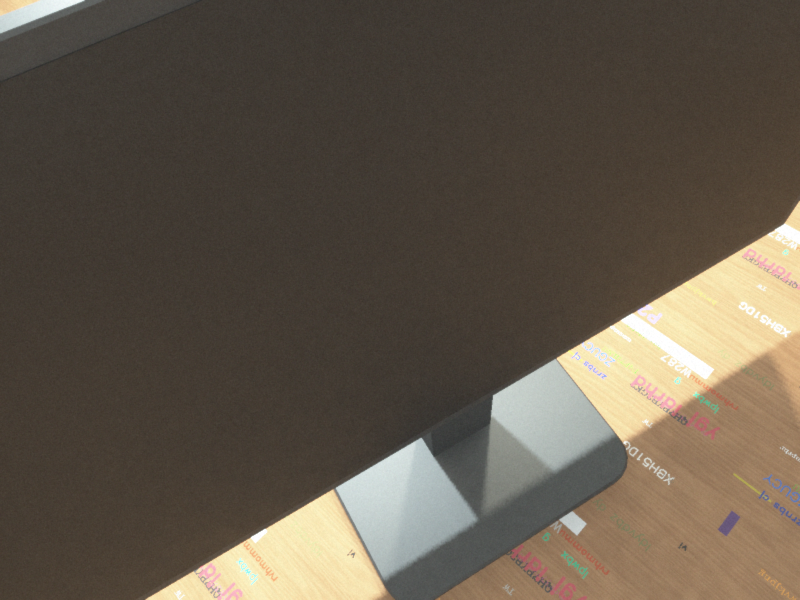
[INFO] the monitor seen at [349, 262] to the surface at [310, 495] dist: 22.7 cm.
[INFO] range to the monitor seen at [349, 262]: 26.1 cm.
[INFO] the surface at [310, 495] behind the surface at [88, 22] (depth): 29.0 cm.
